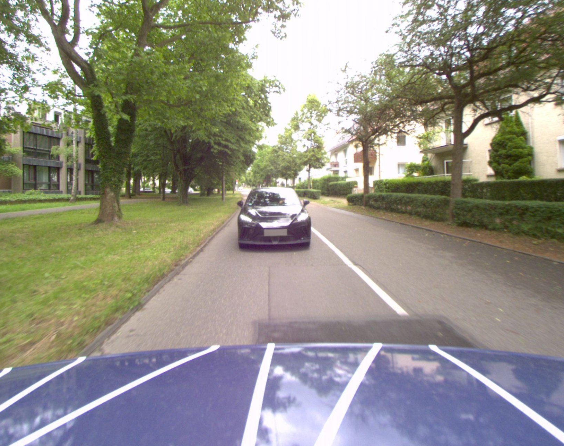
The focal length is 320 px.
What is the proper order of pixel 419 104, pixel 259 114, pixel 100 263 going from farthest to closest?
pixel 259 114 → pixel 419 104 → pixel 100 263

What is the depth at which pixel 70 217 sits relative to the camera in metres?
16.0

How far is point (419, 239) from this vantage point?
9720mm

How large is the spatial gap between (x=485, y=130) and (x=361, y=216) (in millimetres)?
9030

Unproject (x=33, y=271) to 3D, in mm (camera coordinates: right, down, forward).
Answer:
(-4797, 923, 6081)

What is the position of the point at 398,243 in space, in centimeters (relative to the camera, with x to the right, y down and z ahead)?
(327, 53, 913)

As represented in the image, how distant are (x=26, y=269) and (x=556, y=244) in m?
11.3

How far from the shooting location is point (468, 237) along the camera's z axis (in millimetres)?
9594

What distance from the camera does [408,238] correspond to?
9961mm

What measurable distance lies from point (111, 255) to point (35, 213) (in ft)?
47.7

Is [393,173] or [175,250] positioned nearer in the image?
[175,250]

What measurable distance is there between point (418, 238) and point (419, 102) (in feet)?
17.2

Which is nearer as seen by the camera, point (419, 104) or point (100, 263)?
point (100, 263)

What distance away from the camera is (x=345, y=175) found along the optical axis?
1555 inches

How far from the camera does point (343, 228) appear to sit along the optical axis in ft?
39.4

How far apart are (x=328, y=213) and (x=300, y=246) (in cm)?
1018

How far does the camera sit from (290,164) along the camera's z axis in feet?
144

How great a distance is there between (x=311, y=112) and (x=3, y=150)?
29.7 m

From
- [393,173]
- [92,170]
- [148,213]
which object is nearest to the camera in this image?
[148,213]

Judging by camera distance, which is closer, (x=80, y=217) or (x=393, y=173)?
(x=80, y=217)

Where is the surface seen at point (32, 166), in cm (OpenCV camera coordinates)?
(-2466, -552, 2991)

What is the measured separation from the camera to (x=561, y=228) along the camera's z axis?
7251 mm

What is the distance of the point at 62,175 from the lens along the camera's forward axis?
1291 inches
